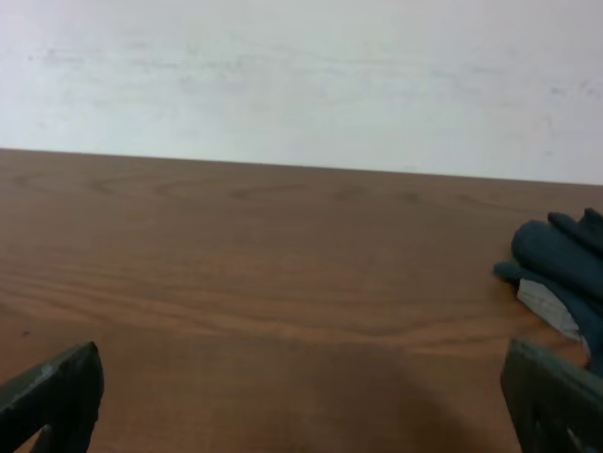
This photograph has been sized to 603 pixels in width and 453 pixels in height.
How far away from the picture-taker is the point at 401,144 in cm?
56.8

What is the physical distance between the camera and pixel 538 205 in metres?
0.527

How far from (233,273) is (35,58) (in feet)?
1.478

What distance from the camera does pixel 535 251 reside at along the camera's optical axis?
0.364 meters

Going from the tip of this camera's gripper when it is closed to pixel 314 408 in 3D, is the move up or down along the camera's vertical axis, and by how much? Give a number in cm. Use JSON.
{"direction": "down", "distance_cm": 8.6}

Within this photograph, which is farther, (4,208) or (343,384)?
(4,208)

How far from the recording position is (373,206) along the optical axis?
511mm

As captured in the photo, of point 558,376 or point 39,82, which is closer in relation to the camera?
point 558,376

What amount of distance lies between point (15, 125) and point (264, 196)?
0.419 m

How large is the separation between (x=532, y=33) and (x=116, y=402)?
574 mm

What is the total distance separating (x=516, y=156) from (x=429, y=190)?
0.441 ft

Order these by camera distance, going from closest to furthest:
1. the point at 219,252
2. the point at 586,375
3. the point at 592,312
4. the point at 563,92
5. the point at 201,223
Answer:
the point at 586,375
the point at 592,312
the point at 219,252
the point at 201,223
the point at 563,92

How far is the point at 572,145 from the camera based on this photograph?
550 millimetres

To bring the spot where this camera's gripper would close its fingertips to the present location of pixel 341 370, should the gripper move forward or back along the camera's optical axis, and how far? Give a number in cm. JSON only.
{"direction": "forward", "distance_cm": 20.3}

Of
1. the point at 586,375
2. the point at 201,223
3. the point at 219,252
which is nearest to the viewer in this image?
the point at 586,375

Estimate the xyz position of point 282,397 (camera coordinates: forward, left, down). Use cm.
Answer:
(27.7, 1.3, 11.6)

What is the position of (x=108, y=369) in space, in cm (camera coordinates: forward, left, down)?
(29.1, 13.9, 10.3)

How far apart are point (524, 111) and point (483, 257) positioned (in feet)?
0.774

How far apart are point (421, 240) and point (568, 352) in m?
0.172

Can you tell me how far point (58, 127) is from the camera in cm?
61.1

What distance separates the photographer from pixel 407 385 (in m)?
0.288

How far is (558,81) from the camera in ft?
1.676

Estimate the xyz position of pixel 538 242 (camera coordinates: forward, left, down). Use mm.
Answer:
(368, -214, 14)

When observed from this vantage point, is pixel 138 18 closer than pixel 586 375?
No

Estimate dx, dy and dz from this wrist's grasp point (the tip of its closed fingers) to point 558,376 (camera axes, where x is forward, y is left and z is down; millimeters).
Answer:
(-19, -49, -6)

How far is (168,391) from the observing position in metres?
0.277

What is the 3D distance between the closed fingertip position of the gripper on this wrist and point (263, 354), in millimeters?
224
